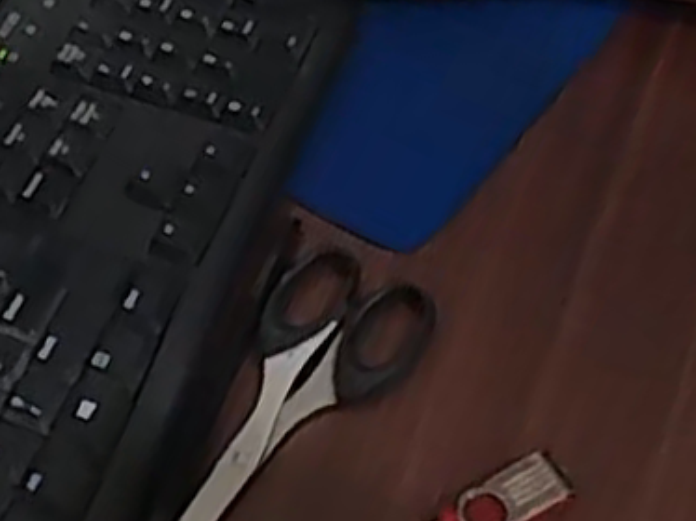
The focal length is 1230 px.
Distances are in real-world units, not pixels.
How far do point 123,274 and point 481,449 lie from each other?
0.454 feet

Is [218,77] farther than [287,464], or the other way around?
[218,77]

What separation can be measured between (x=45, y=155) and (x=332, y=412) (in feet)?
0.497

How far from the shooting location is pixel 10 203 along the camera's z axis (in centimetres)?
45.6

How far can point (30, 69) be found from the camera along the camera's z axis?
491 mm

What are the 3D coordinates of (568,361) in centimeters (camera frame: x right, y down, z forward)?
(7.4, 3.4, 42.2)

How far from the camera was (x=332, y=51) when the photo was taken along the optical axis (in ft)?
1.629

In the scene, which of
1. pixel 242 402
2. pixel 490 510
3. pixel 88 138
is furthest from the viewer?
pixel 88 138

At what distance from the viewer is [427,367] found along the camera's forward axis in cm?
42.4

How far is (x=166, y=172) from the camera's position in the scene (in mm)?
461

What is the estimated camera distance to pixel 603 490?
39.5 centimetres

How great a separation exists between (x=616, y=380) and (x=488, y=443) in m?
0.051

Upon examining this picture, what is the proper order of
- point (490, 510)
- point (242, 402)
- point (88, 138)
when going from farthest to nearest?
1. point (88, 138)
2. point (242, 402)
3. point (490, 510)

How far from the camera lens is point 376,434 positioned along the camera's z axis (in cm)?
41.2

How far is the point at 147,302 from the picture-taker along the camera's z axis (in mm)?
431

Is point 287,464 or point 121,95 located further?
point 121,95

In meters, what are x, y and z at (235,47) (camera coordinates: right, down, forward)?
(-0.046, -0.086, 0.493)

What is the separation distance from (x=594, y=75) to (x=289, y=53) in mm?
123

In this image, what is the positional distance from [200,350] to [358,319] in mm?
57

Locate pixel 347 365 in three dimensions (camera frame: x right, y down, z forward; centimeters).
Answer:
(-0.1, 3.6, 42.9)

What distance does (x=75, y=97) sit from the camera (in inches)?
18.91

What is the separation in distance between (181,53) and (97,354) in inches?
5.50
